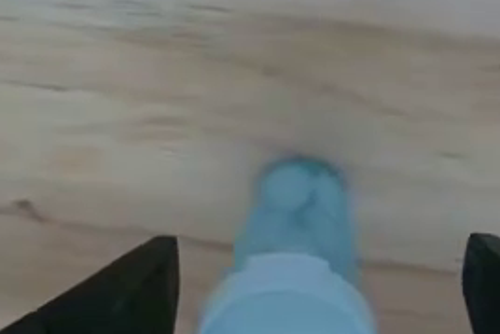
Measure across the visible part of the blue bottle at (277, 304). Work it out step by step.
Actual span ≈ 2.2 cm
Endpoints: (198, 321), (359, 288)
Span in the image = √((359 - 198)² + (321 - 288)²) = 164 px
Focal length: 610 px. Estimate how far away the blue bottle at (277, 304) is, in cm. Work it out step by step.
Distance from the camera = focal length · actual span / span in the image = 610 · 2.2 / 164 = 8.2 cm
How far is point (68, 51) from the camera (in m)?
0.133
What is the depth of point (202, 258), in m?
0.144
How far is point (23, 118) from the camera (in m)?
0.139
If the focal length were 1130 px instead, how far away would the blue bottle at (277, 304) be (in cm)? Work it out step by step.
Distance from the camera = focal length · actual span / span in the image = 1130 · 2.2 / 164 = 15.2 cm
